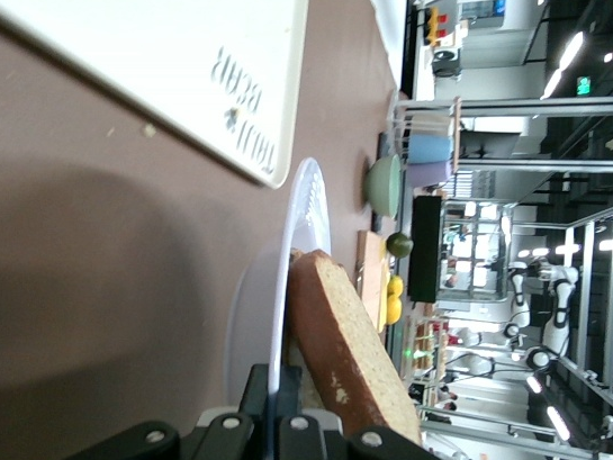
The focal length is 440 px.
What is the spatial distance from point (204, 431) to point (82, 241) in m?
0.141

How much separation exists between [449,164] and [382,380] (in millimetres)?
1062

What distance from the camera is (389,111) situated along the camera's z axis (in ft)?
3.704

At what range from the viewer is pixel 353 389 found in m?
0.157

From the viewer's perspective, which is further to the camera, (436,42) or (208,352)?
(436,42)

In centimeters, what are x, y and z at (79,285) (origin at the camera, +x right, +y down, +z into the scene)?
(-11.5, 2.8, 21.7)

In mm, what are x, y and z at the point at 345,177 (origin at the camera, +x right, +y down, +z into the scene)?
(67, -89, 743)

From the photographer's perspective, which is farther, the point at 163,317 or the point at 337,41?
the point at 337,41

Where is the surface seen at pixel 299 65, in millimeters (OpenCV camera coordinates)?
(-7, -173, 463)

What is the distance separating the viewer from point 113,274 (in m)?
0.239

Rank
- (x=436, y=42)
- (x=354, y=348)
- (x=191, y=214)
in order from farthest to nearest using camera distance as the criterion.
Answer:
1. (x=436, y=42)
2. (x=191, y=214)
3. (x=354, y=348)

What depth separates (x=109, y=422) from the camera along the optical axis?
0.239 metres

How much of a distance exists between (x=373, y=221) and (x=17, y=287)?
88.1 cm

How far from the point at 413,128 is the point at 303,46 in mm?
708

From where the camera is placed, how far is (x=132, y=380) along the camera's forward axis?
0.836ft

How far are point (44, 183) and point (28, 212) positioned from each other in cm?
1.5

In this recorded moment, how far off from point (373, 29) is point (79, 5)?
2.622 feet

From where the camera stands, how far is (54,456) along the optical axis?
20.5 centimetres

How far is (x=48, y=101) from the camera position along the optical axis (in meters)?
0.197

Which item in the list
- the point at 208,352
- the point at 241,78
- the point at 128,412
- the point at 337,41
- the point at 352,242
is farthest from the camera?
the point at 352,242

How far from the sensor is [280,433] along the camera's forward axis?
11.2 centimetres

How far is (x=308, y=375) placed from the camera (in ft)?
0.569

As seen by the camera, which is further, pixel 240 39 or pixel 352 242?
pixel 352 242
